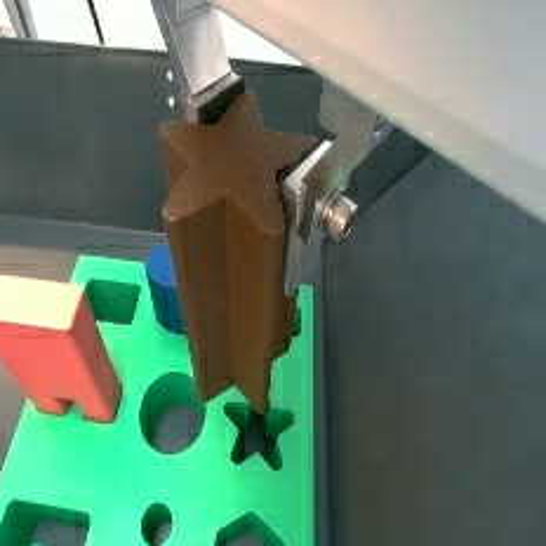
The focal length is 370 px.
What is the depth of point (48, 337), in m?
0.215
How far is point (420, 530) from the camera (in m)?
0.246
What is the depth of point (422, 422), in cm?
27.1
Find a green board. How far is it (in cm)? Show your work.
Pixel: (128, 483)
Edges: (17, 429), (314, 429)
Size in the image = 314 - 17 = 297 px
Actual size ≈ 23.1 cm
Depth = focal length · actual size / size in the image = 370 · 23.1 / 297 = 28.8 cm
